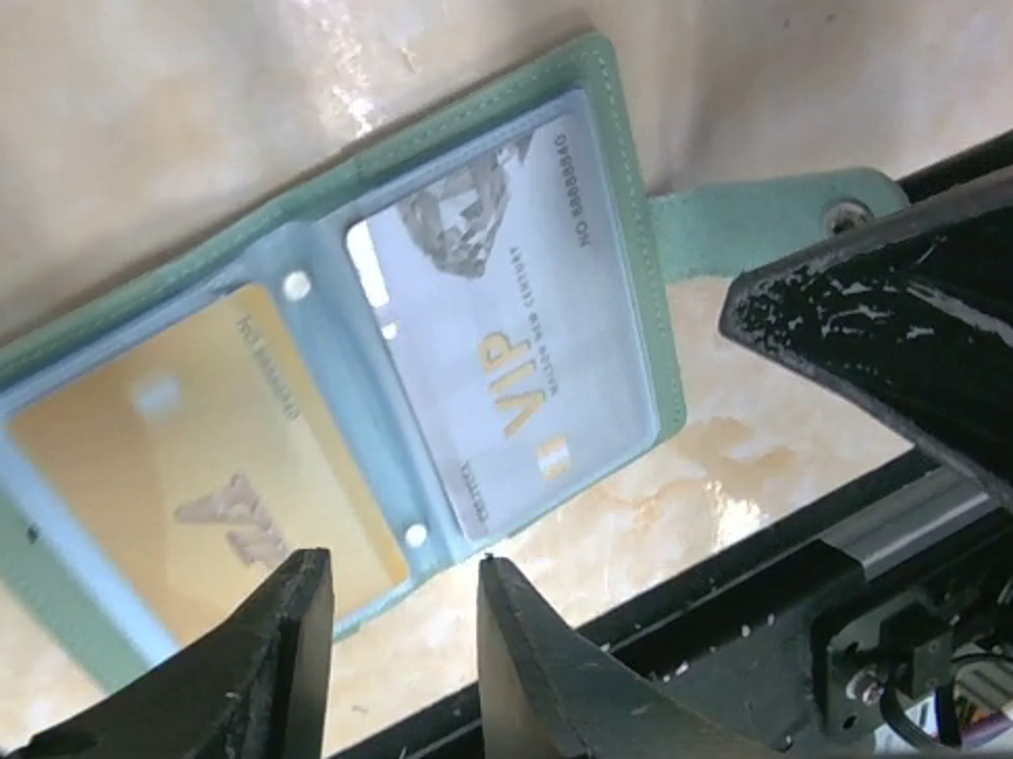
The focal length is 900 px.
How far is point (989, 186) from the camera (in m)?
0.134
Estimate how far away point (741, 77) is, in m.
0.200
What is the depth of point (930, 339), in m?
0.150
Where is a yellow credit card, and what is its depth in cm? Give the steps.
Location: (184, 443)
Edges: (106, 555), (335, 429)
Apparent span = sqrt((335 - 106)^2 + (555 - 429)^2) = 261 px
Physical span ≈ 5.4 cm
Distance from the camera = focal length * physical span / apparent span = 900 * 5.4 / 261 = 18.6 cm
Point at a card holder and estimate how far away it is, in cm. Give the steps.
Location: (379, 375)
Edges: (5, 580), (649, 228)
Apparent span = sqrt((649 - 5)^2 + (580 - 228)^2) = 734 px
Physical span ≈ 15.9 cm
Distance from the camera = focal length * physical span / apparent span = 900 * 15.9 / 734 = 19.5 cm
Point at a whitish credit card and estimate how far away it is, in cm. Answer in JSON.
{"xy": [489, 265], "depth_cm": 18.7}
